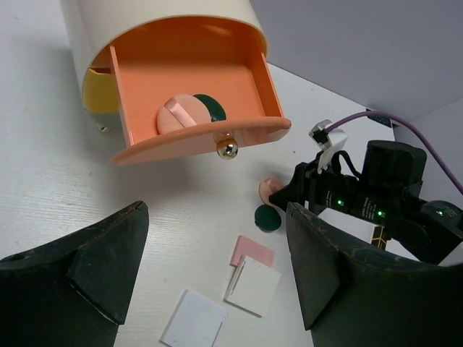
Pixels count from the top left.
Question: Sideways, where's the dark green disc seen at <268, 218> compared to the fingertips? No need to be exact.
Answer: Right: 82 millimeters.

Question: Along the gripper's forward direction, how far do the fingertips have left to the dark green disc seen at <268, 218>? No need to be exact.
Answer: 193 millimeters.

